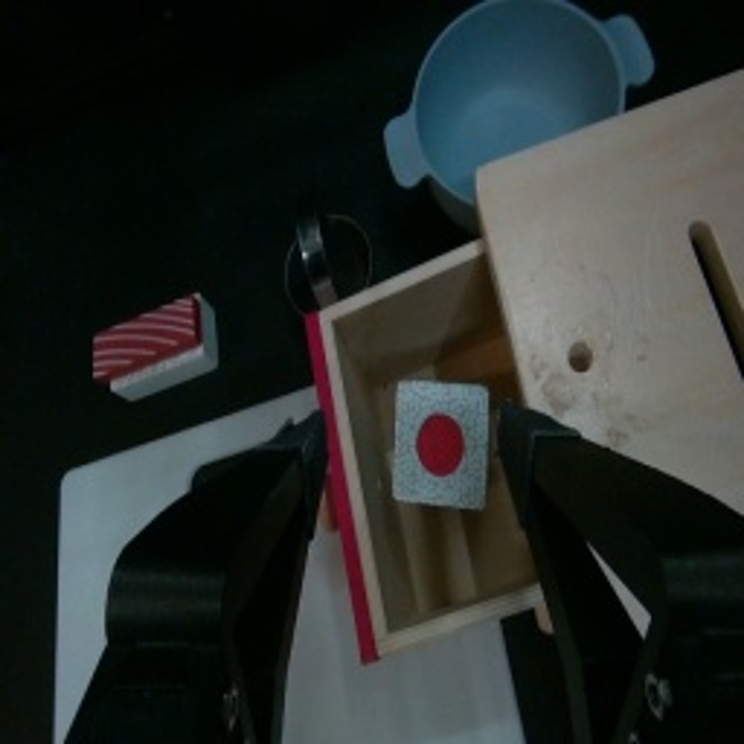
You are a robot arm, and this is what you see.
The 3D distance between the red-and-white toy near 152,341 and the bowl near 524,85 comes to 0.298 m.
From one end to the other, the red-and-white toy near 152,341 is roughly 0.088 m.
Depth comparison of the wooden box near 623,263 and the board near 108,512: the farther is the board.
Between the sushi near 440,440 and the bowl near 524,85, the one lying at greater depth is the bowl.
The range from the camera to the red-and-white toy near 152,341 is 0.314 m.
